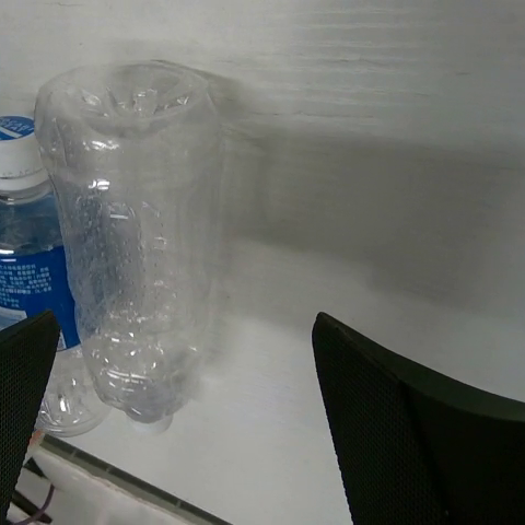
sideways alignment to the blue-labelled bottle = Left by 7.9 cm
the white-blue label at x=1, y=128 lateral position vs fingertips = Left by 7.8 cm
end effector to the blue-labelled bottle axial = 4.9 cm
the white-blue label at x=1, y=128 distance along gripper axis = 7.5 cm
